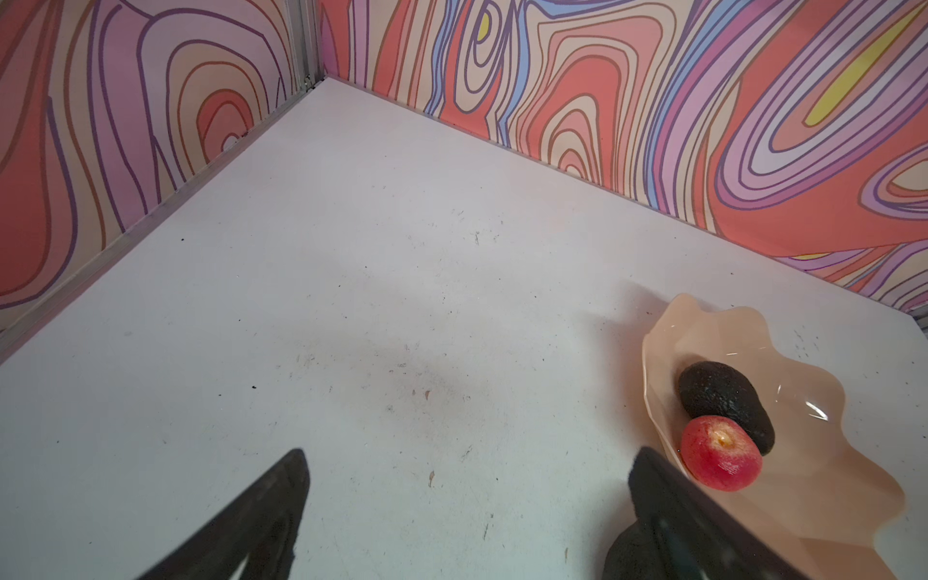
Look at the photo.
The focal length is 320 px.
In image terms, the vertical direction the dark avocado must move to reach the fruit bowl at (819, 500) is down.
Horizontally, the dark avocado falls on this side of the gripper in the photo: right
